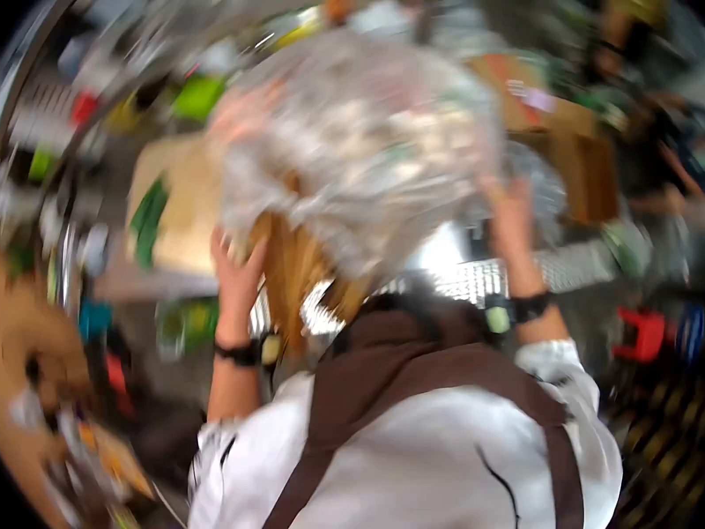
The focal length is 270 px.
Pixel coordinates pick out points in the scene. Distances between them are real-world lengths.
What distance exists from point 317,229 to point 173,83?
74.7 centimetres

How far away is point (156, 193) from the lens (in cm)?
57.3

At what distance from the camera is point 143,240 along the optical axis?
59.1cm

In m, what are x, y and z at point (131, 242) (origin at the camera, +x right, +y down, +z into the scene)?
(-0.656, -0.059, 0.602)

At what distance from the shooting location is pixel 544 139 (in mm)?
916

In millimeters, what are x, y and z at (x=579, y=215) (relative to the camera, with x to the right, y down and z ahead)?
(1298, -273, 1133)

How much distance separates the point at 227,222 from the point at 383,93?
30.5cm

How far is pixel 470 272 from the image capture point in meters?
1.241

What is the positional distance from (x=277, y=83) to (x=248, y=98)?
0.156ft

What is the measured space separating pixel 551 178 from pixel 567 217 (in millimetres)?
227

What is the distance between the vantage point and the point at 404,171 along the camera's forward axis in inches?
12.99

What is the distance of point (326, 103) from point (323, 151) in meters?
0.070

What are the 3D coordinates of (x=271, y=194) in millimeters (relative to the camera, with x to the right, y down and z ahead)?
(-117, -100, 367)

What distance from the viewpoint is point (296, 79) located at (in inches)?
12.86

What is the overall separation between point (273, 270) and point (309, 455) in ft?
0.996

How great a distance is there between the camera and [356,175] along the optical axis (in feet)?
1.124

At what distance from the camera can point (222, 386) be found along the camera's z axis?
1.038 feet

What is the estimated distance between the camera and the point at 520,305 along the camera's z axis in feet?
1.055

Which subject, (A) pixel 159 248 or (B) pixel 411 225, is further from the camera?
(A) pixel 159 248
